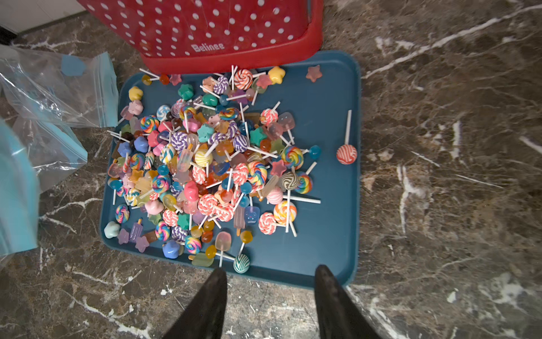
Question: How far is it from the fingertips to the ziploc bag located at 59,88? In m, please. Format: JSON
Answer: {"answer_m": 0.394}

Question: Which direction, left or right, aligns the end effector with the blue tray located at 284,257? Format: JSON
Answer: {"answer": "right"}

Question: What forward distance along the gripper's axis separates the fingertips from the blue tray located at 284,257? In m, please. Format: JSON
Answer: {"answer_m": 0.100}

